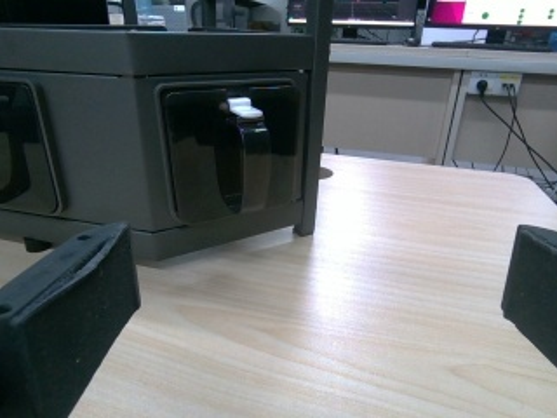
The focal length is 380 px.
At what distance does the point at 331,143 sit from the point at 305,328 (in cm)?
180.4

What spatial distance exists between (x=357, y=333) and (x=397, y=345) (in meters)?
0.020

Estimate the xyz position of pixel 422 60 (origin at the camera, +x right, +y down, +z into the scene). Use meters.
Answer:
(0.627, -0.650, 1.640)

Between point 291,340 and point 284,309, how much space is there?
23 millimetres

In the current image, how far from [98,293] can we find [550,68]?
1.955 m

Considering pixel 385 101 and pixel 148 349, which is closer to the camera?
pixel 148 349

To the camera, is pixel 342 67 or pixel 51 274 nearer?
pixel 51 274

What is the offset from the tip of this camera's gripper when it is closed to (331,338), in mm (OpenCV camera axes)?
(16, 56, 76)

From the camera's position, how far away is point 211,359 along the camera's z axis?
0.570 ft

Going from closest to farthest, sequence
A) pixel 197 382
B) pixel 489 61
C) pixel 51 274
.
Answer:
pixel 51 274 < pixel 197 382 < pixel 489 61

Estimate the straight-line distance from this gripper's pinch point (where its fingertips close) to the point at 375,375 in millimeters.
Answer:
93

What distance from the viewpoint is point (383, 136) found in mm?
1852

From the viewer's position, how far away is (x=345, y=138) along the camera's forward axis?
6.251 ft

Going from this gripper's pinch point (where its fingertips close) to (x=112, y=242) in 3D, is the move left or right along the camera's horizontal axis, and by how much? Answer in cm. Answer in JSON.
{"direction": "left", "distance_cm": 4.6}

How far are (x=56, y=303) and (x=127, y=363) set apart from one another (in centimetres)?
12.4

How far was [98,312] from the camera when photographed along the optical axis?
2.98 inches

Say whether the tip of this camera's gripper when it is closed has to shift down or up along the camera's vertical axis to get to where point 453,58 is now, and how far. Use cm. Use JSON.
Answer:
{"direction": "up", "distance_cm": 65.9}

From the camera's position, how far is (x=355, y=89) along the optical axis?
5.900ft

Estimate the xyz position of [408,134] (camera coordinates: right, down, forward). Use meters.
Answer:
(0.627, -0.357, 1.818)

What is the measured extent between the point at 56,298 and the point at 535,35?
244.0 cm

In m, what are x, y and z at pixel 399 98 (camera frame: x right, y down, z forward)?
(0.567, -0.517, 1.762)

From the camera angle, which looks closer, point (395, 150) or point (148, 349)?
point (148, 349)

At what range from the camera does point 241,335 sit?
0.188m

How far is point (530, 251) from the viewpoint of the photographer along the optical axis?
0.077m

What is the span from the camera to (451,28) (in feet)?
6.523

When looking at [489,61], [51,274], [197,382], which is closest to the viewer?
[51,274]

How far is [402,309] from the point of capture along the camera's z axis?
21.1 centimetres
